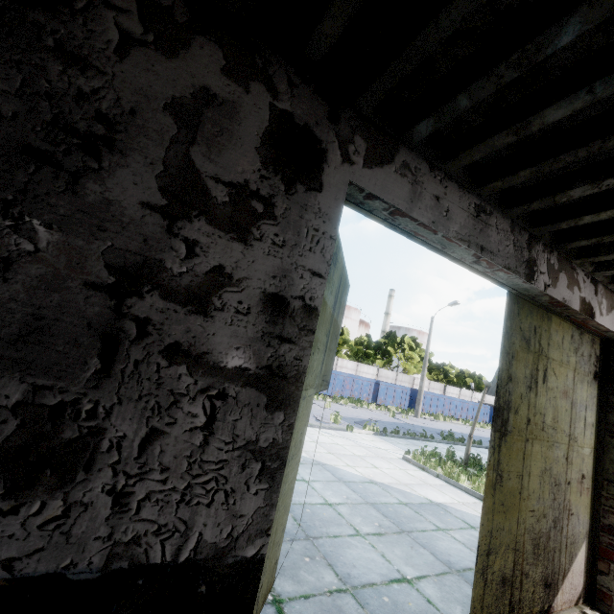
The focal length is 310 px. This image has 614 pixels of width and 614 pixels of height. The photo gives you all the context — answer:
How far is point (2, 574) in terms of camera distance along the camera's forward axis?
139cm

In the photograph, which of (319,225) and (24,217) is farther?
(319,225)

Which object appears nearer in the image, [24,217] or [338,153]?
[24,217]

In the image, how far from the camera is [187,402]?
1.79 m

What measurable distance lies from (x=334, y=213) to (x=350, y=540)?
16.6ft

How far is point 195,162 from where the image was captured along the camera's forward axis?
187 centimetres

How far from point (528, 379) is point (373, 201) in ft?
10.6

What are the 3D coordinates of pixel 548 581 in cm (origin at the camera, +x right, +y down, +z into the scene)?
(312, 355, 397)

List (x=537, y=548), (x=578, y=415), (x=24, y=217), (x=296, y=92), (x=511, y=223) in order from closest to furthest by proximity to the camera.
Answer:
(x=24, y=217)
(x=296, y=92)
(x=511, y=223)
(x=537, y=548)
(x=578, y=415)

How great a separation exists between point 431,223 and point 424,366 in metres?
26.5

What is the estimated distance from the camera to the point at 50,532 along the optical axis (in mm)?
1475

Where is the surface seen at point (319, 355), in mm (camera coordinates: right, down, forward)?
(151, 566, 3586)

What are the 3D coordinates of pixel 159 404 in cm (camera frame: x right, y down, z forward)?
(-82, 55, 172)

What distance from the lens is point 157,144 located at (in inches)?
70.1

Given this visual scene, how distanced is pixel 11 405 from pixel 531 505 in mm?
5266

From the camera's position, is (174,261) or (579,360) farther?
(579,360)

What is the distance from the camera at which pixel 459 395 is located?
43375 mm

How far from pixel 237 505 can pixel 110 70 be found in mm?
2610

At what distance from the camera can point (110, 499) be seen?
5.23 ft

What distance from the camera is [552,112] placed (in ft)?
7.06

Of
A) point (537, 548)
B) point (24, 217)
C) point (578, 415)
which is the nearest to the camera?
point (24, 217)

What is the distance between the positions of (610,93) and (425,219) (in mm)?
1322

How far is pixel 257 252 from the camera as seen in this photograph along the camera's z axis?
203cm
